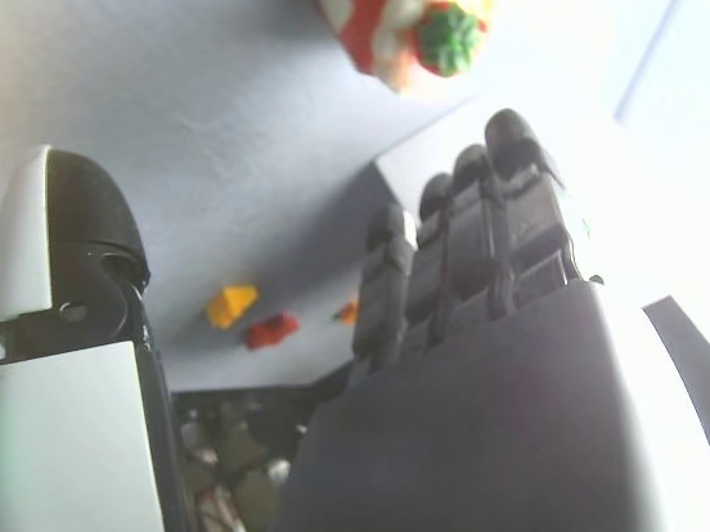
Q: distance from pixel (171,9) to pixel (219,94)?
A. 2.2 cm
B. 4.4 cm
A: B. 4.4 cm
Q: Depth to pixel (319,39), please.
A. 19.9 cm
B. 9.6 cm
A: A. 19.9 cm
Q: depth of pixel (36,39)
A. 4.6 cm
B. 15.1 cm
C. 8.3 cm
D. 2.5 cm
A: B. 15.1 cm
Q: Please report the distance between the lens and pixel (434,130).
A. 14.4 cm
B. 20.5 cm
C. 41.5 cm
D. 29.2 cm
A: D. 29.2 cm
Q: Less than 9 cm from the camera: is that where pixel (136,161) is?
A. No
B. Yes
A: A. No
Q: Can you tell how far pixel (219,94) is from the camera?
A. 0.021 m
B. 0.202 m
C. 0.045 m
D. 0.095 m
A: B. 0.202 m
